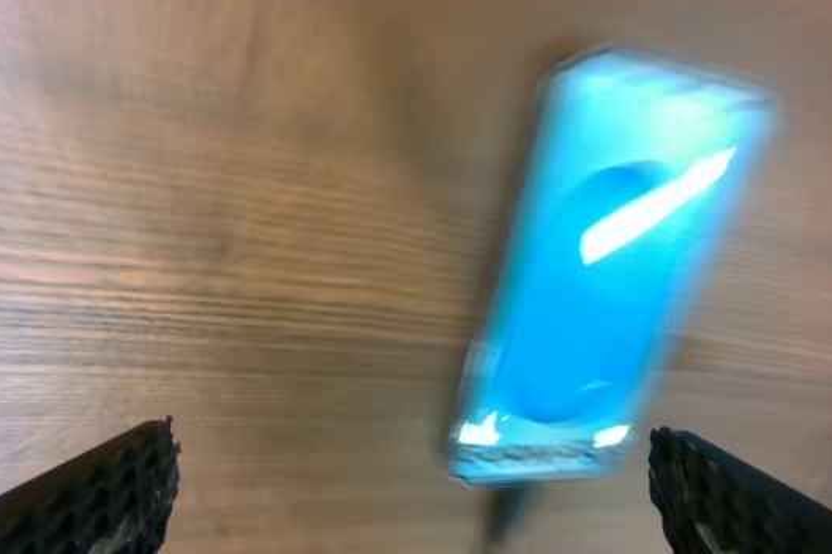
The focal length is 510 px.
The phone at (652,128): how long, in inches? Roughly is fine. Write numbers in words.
Six inches

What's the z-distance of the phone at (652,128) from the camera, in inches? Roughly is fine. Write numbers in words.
Six inches

